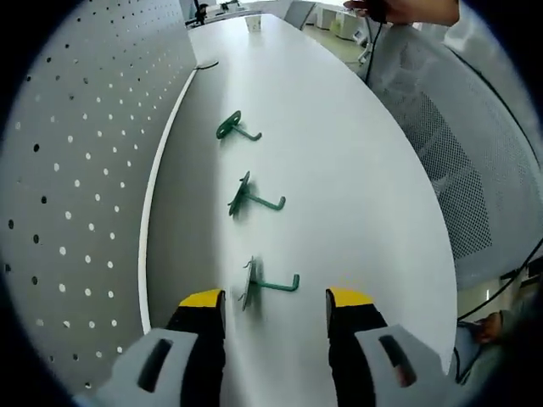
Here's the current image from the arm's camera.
Prompt: what is distance of the surface at (232, 125) to the camera
(a) 0.20 m (b) 0.13 m
Response: a

Prompt: Does the surface at (194, 218) lie beyond 0.33 m of the camera?
(a) No (b) Yes
Response: a

Prompt: How far from the camera would you say the surface at (372, 116) is?
(a) 0.21 m (b) 0.15 m
Response: a

Prompt: How far from the camera would you say the surface at (386, 284) is?
(a) 0.20 m (b) 0.13 m (c) 0.30 m (d) 0.44 m
Response: b

Prompt: What distance separates the surface at (232, 125) from the surface at (372, 116)?
(a) 0.31 m (b) 0.48 m (c) 0.20 m
Response: c

Prompt: Next, the distance between the surface at (280, 259) and the surface at (386, 284).
(a) 0.17 m (b) 0.10 m
Response: b

